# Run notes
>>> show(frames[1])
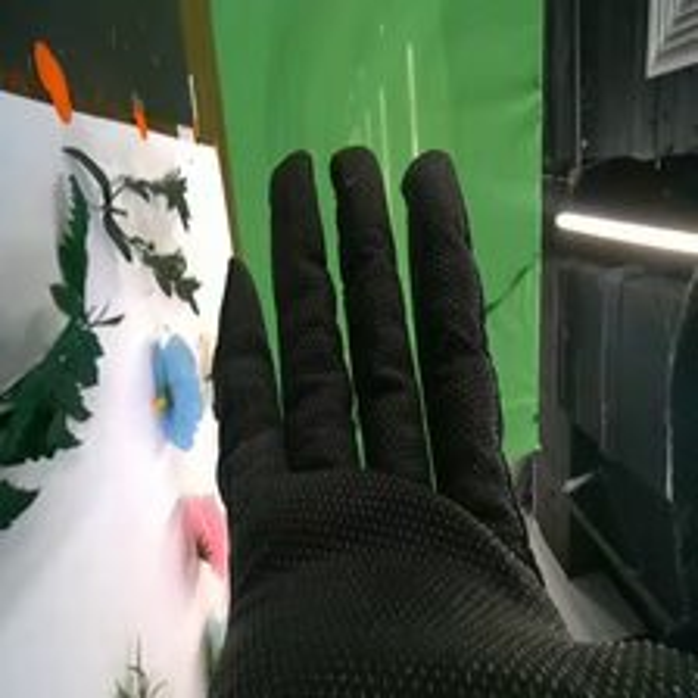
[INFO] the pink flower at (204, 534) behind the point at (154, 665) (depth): 81 mm.
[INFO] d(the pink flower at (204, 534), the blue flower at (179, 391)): 82 mm.
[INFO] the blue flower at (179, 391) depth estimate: 274 mm.
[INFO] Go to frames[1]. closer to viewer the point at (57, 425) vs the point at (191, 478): The point at (57, 425).
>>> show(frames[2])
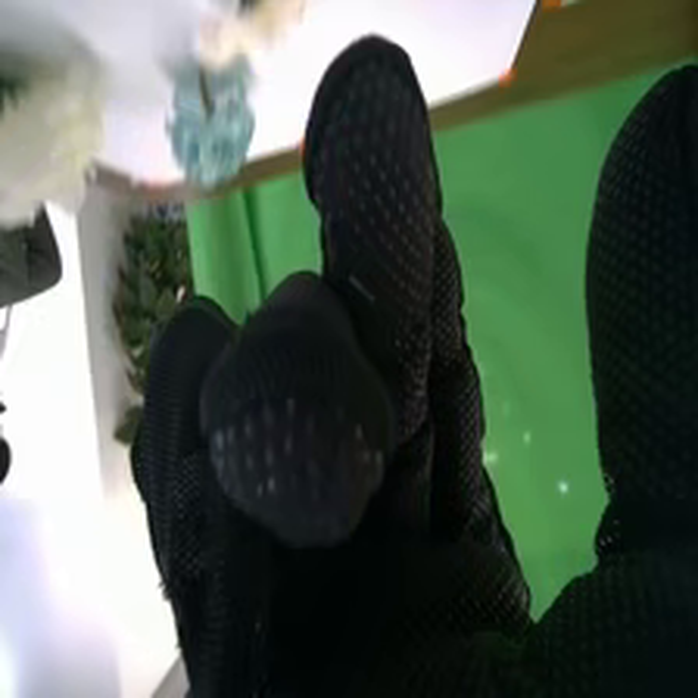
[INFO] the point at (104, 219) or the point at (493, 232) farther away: The point at (104, 219).
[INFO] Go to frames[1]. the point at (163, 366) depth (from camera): 275 mm.
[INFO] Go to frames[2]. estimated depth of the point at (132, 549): 2555 mm.
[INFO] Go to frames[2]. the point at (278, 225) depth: 1270 mm.
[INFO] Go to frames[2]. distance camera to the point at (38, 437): 2399 mm.
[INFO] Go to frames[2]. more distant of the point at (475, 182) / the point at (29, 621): The point at (29, 621).
